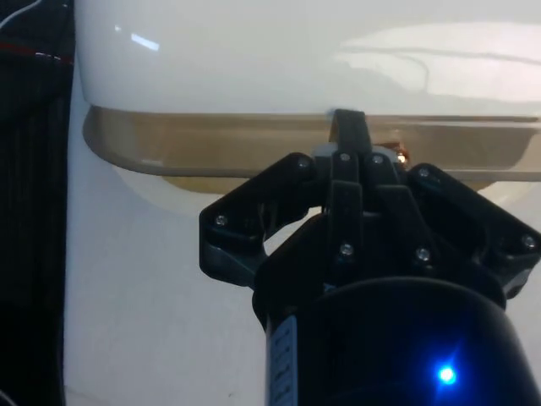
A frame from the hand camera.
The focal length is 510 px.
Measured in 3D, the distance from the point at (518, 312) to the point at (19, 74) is 121.9 cm.
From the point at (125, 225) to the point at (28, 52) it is 89.2 cm.
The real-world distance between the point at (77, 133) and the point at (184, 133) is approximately 32.7 cm.
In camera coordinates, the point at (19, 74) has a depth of 128.0 cm.
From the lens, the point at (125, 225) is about 58.7 cm away.
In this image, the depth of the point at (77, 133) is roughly 55.1 cm.
